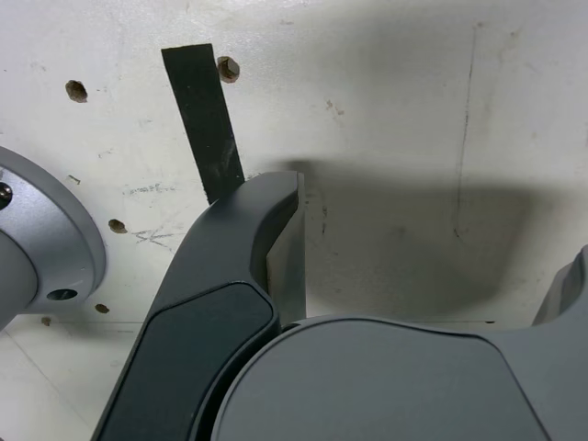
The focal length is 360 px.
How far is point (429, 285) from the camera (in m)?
0.18
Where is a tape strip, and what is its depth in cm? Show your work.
Position in the image: (204, 119)
Edges: (184, 126), (229, 115)
Apparent span = sqrt((229 - 184)**2 + (126 - 115)**2) = 46 px
Actual span ~ 2.0 cm
Distance = focal length * actual span / apparent span = 360 * 2.0 / 46 = 15.7 cm
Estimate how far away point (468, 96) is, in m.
0.13
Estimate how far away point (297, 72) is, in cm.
13.1
